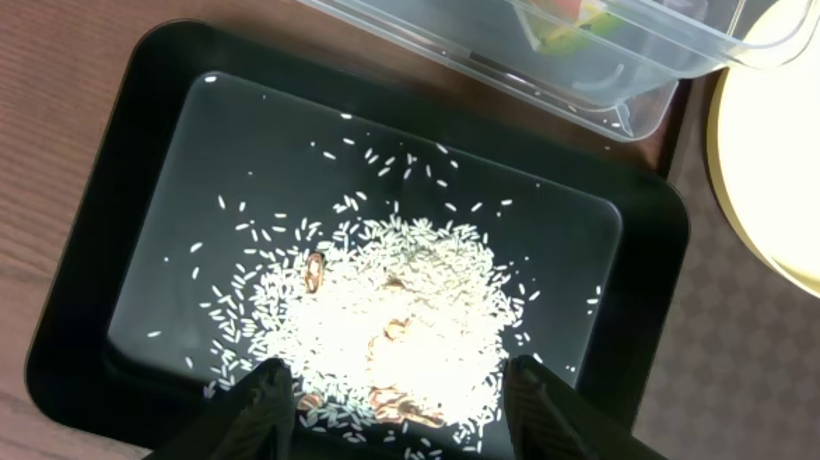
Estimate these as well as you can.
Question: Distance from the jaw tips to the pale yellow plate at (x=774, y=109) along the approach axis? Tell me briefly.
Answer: Close to 18.9 cm.

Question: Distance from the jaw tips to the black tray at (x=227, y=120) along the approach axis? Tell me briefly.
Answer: Close to 16.6 cm.

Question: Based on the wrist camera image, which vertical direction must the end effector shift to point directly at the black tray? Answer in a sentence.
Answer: Move up in the image.

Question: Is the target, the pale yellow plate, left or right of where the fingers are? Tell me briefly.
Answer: Right, no doubt.

